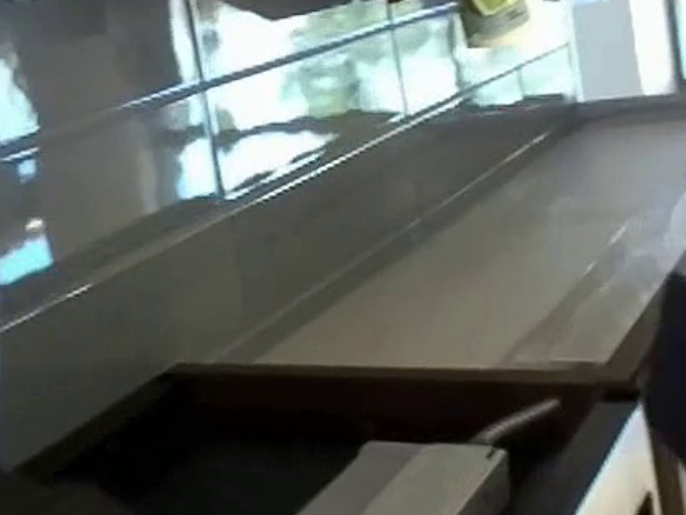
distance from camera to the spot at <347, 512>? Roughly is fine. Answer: 0.72 m.
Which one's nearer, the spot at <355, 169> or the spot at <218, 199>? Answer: The spot at <218, 199>.
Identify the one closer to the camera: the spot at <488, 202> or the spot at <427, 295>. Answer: The spot at <427, 295>.
